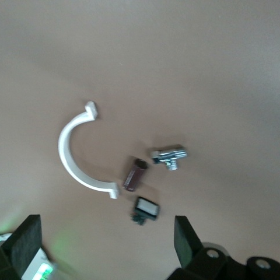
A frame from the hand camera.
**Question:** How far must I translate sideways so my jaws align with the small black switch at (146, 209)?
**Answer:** Right 6.0 centimeters.

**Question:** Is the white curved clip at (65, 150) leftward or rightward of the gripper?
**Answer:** Left.

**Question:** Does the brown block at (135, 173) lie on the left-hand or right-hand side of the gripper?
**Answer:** Right.

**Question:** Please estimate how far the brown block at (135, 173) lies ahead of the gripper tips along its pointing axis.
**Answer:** Around 26.0 centimeters.

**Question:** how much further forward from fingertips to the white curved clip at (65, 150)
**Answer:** Around 28.7 centimeters.

